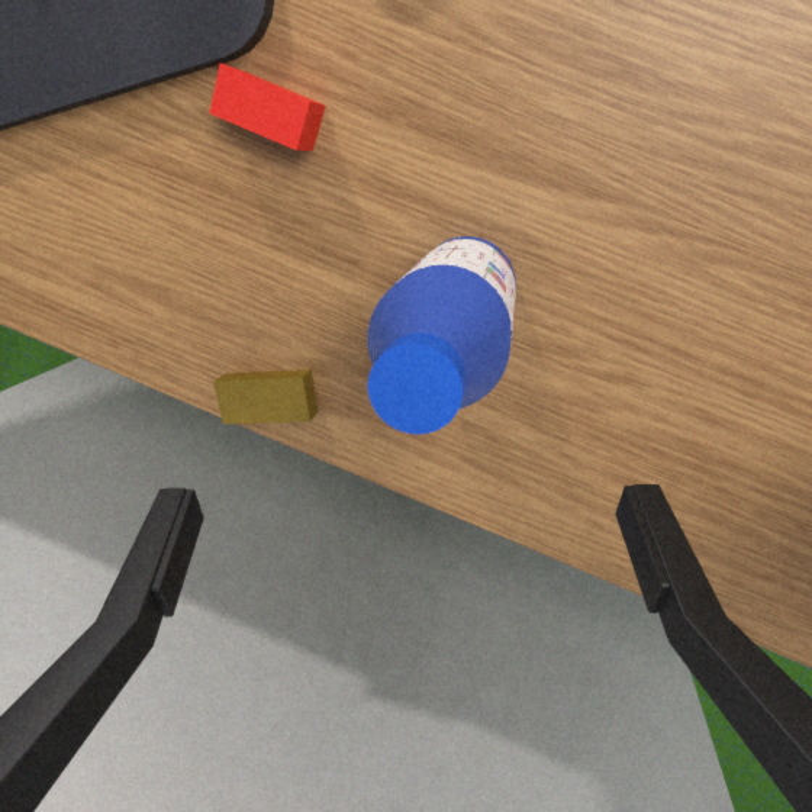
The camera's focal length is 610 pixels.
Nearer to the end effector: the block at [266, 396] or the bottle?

The bottle.

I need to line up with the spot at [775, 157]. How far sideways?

Right by 7.1 inches.

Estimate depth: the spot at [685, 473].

14.4 inches.

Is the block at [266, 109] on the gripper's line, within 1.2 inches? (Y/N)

N.

